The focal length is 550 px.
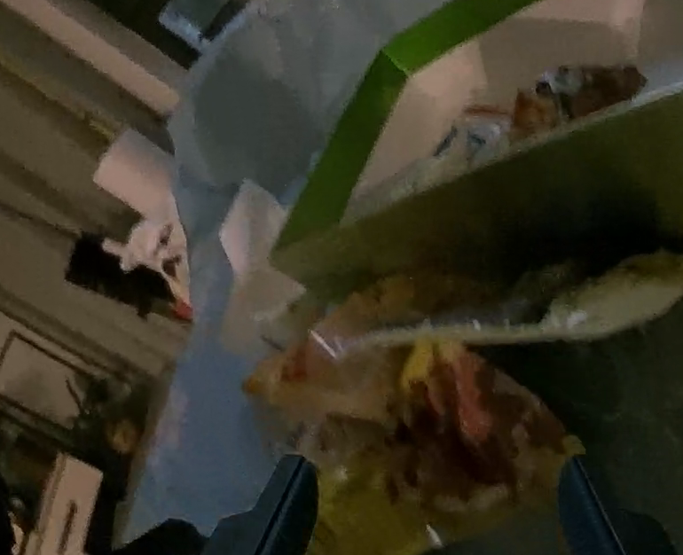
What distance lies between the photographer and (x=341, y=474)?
223 millimetres

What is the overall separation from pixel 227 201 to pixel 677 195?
0.717 meters

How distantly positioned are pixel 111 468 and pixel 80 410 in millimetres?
296

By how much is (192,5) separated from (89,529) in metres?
1.873

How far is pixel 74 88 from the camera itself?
1.266 m

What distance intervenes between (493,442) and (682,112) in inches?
4.85

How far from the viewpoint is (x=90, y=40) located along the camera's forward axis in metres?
1.259

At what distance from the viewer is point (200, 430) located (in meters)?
0.467

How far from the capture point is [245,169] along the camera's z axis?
76.5cm

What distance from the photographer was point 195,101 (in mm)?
765

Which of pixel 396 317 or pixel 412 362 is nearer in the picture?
pixel 412 362

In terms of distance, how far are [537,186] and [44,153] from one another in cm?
160.4

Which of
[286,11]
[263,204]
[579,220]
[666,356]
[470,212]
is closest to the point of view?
[666,356]

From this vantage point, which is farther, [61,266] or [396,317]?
[61,266]

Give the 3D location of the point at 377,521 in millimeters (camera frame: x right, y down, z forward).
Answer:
(12, 94, 198)

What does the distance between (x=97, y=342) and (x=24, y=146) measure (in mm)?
1129

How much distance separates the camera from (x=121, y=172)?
1.201m

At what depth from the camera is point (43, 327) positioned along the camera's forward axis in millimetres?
2208

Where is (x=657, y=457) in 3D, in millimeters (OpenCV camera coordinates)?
(91, 52, 135)

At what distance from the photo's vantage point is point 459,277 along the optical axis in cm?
24.3

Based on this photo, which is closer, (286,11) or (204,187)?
(286,11)

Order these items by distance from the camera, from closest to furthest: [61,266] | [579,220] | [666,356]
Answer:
[666,356], [579,220], [61,266]

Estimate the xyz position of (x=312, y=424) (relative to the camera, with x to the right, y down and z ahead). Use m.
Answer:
(-0.015, 0.069, 0.255)
